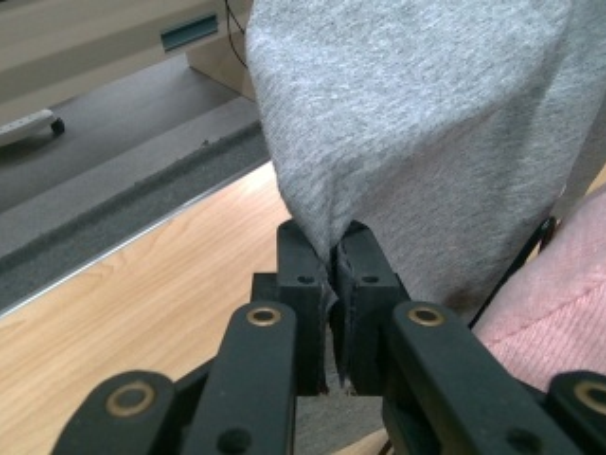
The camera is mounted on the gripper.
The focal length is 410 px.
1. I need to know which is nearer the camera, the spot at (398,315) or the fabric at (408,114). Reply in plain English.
Between the spot at (398,315) and the fabric at (408,114), the lens is nearest to the spot at (398,315).
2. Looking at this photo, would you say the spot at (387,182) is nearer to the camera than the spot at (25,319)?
yes
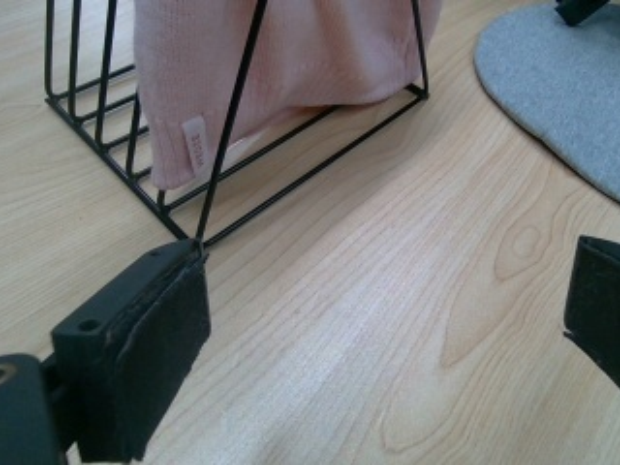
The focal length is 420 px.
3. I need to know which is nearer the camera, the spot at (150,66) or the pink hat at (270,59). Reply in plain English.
Between the spot at (150,66) and the pink hat at (270,59), the lens is nearest to the spot at (150,66).
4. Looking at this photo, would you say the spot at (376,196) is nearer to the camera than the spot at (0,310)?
no
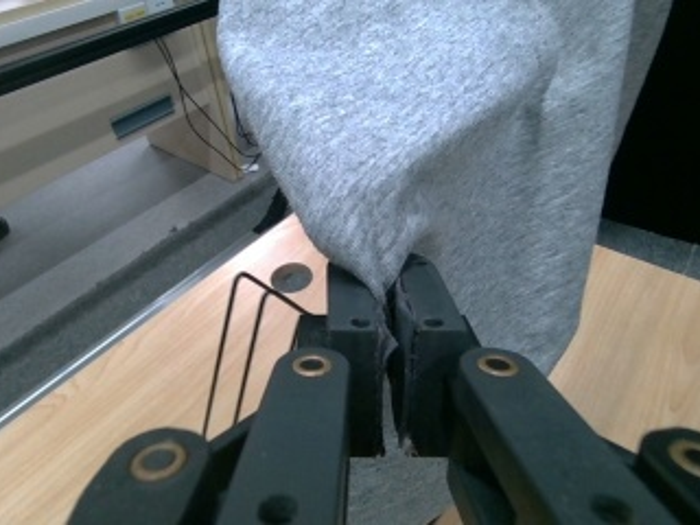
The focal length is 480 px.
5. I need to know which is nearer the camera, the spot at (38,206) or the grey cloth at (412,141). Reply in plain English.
Between the spot at (38,206) and the grey cloth at (412,141), the lens is nearest to the grey cloth at (412,141).
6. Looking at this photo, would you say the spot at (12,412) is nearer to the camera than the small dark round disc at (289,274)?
no
